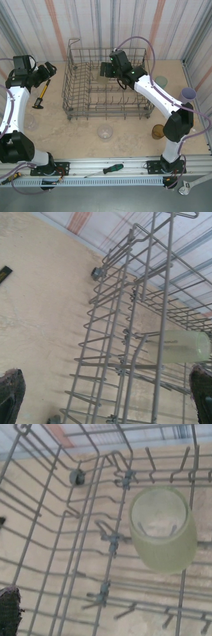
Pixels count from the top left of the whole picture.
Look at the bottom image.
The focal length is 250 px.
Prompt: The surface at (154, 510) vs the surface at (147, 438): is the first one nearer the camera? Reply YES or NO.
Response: YES

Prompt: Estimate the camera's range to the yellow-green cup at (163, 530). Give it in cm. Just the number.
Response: 22.1

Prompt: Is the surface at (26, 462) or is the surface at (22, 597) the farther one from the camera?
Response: surface at (26, 462)

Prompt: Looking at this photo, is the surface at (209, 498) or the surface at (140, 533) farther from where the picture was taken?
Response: surface at (209, 498)

